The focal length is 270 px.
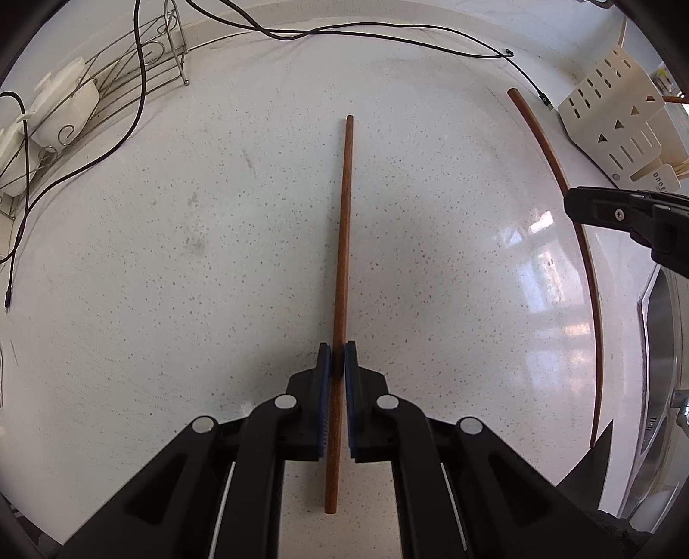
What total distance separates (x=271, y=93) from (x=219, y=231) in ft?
0.407

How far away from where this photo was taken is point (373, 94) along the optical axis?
16.9cm

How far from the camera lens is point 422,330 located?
0.451 ft

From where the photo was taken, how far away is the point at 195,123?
152 millimetres

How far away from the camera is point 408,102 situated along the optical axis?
17.0cm

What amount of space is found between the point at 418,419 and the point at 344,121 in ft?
0.599

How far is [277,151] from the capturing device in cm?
15.1

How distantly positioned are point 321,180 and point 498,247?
122 millimetres

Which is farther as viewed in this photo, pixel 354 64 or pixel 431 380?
pixel 354 64

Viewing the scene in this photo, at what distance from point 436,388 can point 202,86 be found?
0.979 ft

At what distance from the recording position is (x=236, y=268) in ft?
0.444

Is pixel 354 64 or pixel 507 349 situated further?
pixel 354 64

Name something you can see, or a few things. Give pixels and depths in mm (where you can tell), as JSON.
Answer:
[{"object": "wire rack", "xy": [108, 82]}, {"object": "counter", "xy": [215, 258], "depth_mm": 135}]

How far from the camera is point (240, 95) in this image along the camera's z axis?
0.160 metres

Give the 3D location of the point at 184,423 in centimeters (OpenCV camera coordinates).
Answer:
(-8.9, 7.7, 11.6)

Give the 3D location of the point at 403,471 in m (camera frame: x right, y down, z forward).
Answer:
(0.015, 0.045, 0.052)

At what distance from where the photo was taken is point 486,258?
0.489 feet
